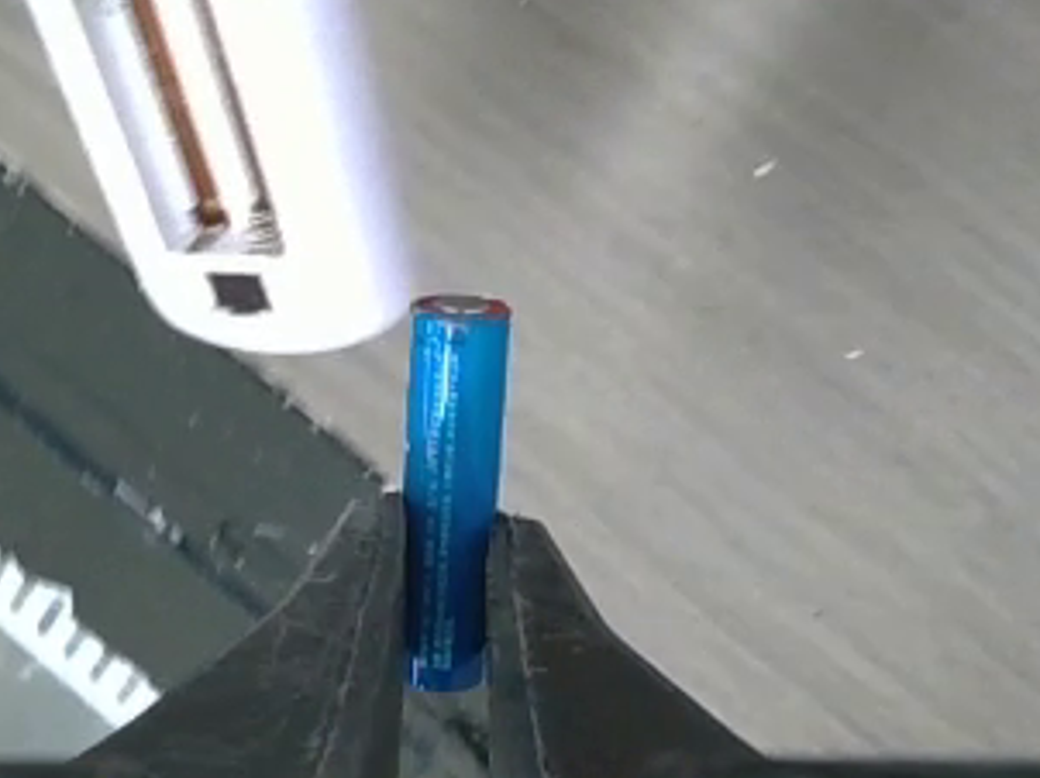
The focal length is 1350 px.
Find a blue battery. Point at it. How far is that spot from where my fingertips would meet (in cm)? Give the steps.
Where the fingertips would meet: at (444, 523), depth ≈ 14.9 cm
Blue battery: at (459, 335), depth ≈ 13.6 cm
Forward = object depth - fingertip depth = 13.6 - 14.9 = -1.3 cm
Right of the fingertips ≈ 0.2 cm
Down from the fingertips ≈ -2.0 cm
Total distance = √(forward² + right² + down²) = √((-1.3)² + 0.2² + (-2.0)²) = 2.4 cm
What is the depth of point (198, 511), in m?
0.389
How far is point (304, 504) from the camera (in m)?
0.379
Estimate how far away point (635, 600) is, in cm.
35.9
